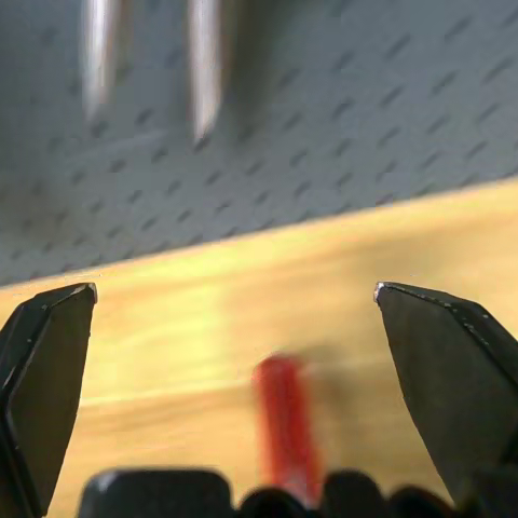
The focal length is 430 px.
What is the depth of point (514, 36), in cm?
18.5
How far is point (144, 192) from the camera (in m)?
0.26
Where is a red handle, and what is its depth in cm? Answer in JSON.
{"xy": [286, 422], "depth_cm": 20.0}
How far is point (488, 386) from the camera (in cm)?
6.8
